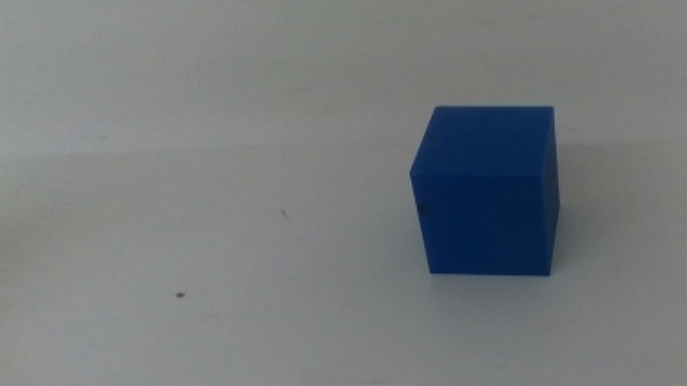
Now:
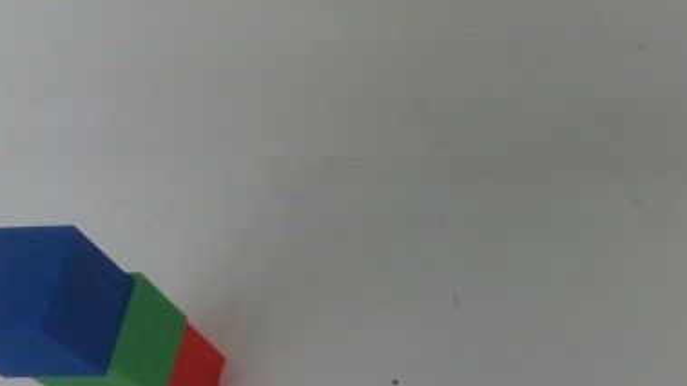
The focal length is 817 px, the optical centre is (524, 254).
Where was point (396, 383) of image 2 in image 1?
[181, 296]
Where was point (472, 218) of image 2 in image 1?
[321, 145]
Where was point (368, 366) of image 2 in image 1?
[149, 281]
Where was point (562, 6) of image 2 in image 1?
out of view
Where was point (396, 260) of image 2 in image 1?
[215, 183]
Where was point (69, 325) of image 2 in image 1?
out of view
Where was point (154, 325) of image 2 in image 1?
out of view
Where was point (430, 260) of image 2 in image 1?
[260, 181]
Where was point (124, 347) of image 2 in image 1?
out of view
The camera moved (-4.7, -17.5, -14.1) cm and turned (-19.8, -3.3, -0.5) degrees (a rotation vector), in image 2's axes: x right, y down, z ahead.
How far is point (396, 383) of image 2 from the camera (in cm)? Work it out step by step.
In image 1: (181, 296)
Lens distortion: small
With the camera's turn undone = (181, 296) rotated by (19.8, 3.3, 0.5) degrees = (223, 6)
Parallax in y = 6 - 383 = -377 px
Pixels from centre = 6 - 254 = -248 px
Depth = (focal length * move down - pixels from centre * move ahead) / parallax = (817 * (-17.5) - (-248) * (-14.1)) / (-377) = (-14297.5 - 3496.8) / (-377) = -17794.3 / (-377) = 47.2 cm
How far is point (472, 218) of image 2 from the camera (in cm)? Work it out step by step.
In image 1: (321, 145)
Lens distortion: small
With the camera's turn undone = (321, 145) rotated by (19.8, 3.3, 0.5) degrees = (353, -168)
Parallax in y = -168 - 218 = -386 px
Pixels from centre = -168 - 254 = -422 px
Depth = (focal length * move down - pixels from centre * move ahead) / parallax = (817 * (-17.5) - (-422) * (-14.1)) / (-386) = (-14297.5 - 5950.2) / (-386) = -20247.7 / (-386) = 52.5 cm
